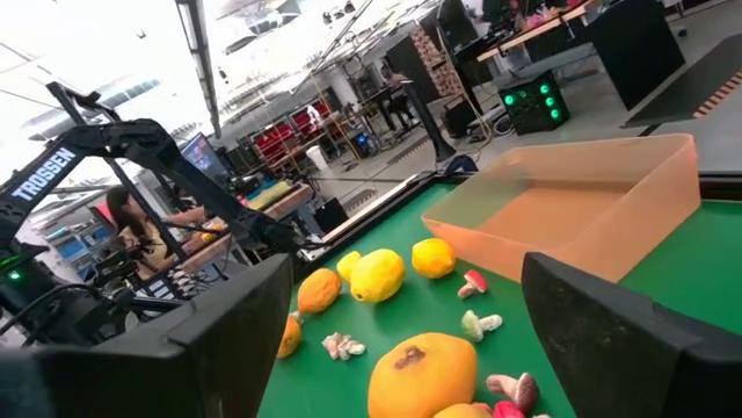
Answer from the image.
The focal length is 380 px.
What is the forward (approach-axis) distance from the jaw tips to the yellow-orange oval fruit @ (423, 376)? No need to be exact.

12 centimetres

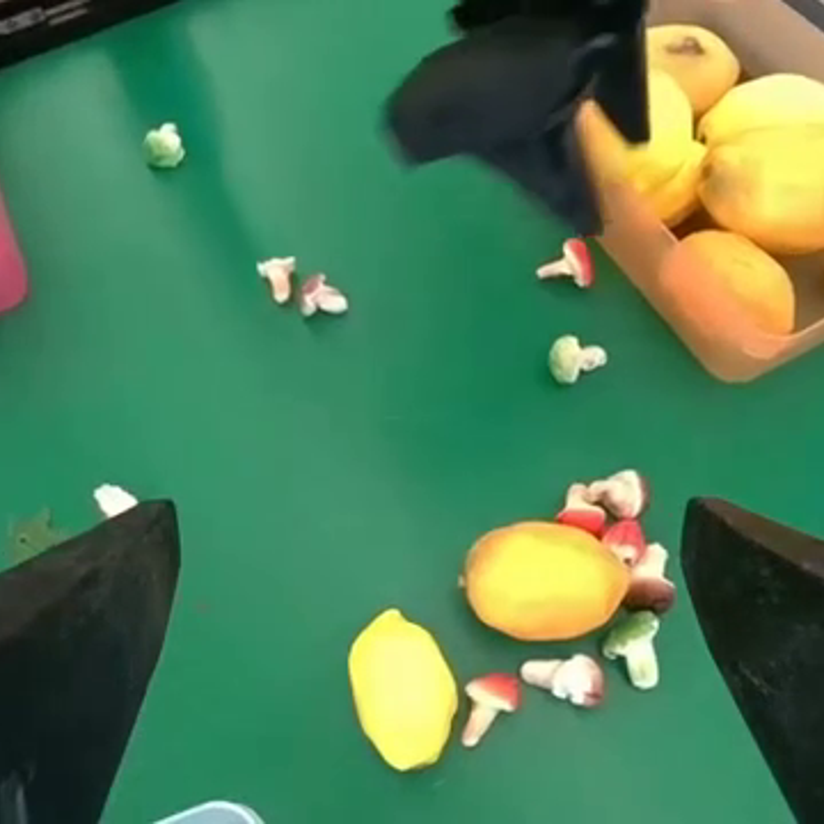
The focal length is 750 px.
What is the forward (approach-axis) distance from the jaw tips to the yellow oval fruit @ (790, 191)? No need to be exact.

34 centimetres

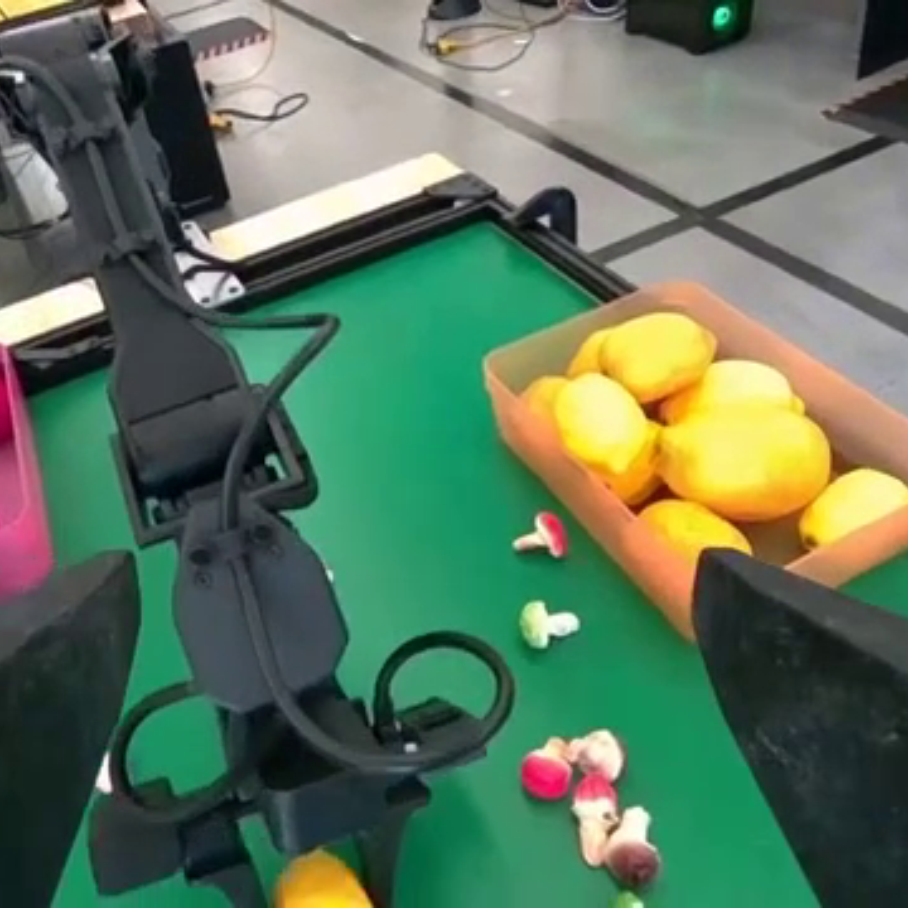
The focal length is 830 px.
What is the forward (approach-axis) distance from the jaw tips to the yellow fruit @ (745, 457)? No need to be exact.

36 centimetres

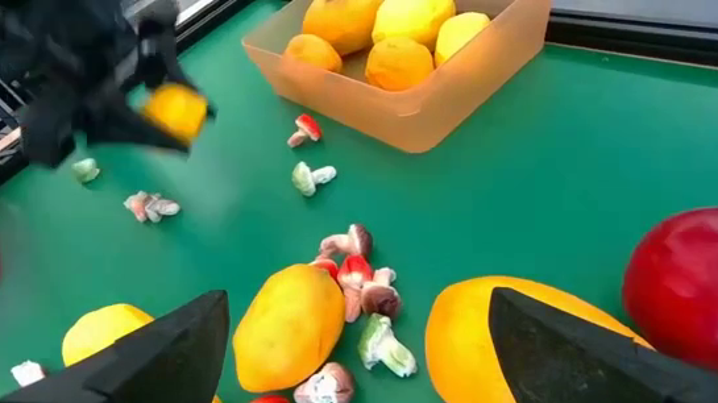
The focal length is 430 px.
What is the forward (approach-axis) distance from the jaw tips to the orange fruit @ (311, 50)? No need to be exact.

36 centimetres

